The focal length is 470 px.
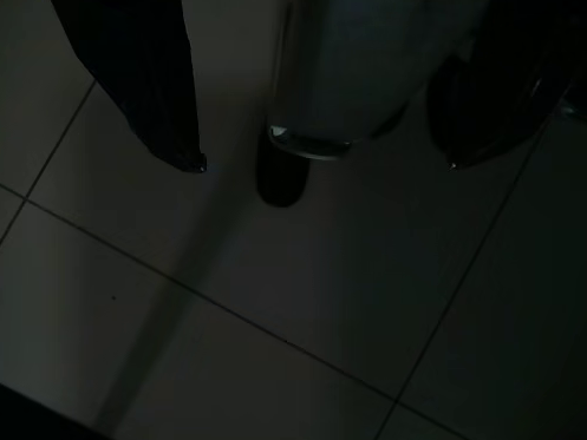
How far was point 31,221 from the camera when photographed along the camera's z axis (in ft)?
2.065

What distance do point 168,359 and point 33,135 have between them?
0.359m

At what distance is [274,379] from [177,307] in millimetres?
168

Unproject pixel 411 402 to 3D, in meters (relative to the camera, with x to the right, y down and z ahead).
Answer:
(0.168, 0.261, 0.665)

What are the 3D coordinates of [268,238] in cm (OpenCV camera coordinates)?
(-3.4, 2.6, 64.5)

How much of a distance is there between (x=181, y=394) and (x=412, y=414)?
32.9 cm

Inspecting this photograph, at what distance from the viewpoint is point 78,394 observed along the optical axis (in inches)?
24.93

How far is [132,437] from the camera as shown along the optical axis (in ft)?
2.095

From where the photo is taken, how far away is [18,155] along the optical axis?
62.9 centimetres

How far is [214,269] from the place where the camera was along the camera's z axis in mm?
642

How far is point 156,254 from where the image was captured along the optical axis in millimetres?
638

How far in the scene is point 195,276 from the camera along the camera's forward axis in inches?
25.20

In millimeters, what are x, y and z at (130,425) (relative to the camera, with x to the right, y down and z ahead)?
(-225, 284, 638)

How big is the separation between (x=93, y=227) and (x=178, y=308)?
0.161 metres

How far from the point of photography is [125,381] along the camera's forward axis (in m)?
0.636

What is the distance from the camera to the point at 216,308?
64.2cm

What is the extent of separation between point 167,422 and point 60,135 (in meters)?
0.423

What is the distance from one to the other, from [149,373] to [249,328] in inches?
5.94
